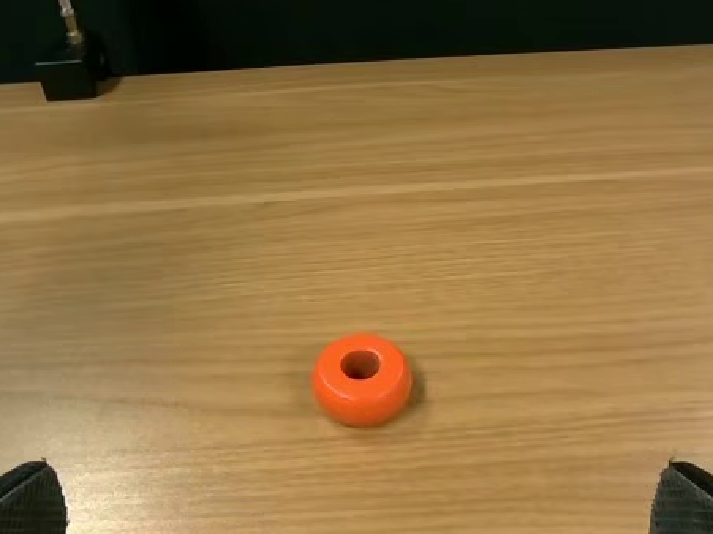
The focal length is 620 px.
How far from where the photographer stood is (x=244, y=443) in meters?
0.262

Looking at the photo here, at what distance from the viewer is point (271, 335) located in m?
0.312

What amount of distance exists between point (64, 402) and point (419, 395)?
6.49 inches

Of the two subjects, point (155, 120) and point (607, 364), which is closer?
point (607, 364)

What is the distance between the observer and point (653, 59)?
1.888ft

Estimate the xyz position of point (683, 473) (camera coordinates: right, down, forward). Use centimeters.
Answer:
(4.6, 2.9, 8.6)

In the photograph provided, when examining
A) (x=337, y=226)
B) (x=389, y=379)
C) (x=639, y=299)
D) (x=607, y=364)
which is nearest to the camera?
(x=389, y=379)

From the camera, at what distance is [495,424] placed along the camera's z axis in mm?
265

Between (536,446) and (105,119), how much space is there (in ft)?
1.432

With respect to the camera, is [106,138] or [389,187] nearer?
[389,187]

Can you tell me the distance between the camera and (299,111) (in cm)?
51.4

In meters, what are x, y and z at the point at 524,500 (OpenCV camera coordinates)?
(0.065, 0.091, 0.237)

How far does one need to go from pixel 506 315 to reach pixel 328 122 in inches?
9.81

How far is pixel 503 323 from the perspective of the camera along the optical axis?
1.024 feet

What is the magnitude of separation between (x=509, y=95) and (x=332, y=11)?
261 millimetres

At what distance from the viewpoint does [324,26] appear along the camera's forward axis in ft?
2.264

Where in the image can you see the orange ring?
[362, 409]

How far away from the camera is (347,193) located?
413 millimetres
